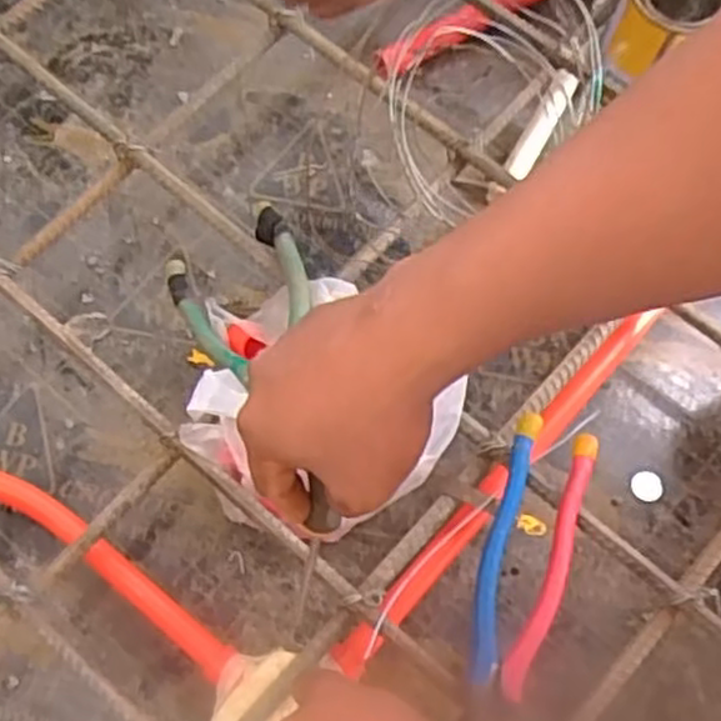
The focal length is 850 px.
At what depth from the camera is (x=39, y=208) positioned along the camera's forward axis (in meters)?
0.736

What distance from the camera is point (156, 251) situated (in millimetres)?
733

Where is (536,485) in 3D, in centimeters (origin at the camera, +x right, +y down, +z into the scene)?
(11.9, 8.7, 58.7)

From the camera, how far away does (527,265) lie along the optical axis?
0.341 metres

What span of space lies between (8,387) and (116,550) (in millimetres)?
169

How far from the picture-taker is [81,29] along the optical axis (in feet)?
2.665

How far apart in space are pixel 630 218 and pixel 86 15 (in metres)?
0.664

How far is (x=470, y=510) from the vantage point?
589mm

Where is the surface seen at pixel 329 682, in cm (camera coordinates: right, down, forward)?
(-1.7, 17.2, 43.8)

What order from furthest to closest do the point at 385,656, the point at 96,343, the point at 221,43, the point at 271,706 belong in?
the point at 221,43, the point at 96,343, the point at 385,656, the point at 271,706

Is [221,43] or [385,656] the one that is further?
[221,43]

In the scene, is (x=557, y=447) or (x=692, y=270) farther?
(x=557, y=447)

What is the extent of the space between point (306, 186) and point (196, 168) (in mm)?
98

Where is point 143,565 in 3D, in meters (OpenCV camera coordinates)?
(-0.162, 0.153, 0.610)

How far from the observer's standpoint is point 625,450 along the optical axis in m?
0.674

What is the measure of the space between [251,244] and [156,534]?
0.753ft

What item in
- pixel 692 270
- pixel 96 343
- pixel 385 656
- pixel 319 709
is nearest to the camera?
pixel 692 270

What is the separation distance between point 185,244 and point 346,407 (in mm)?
398

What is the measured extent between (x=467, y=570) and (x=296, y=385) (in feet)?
0.997

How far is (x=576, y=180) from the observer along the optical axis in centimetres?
32.9

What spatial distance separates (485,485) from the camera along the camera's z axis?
0.594m

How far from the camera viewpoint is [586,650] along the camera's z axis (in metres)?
0.610

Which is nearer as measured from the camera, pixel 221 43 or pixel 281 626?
pixel 281 626
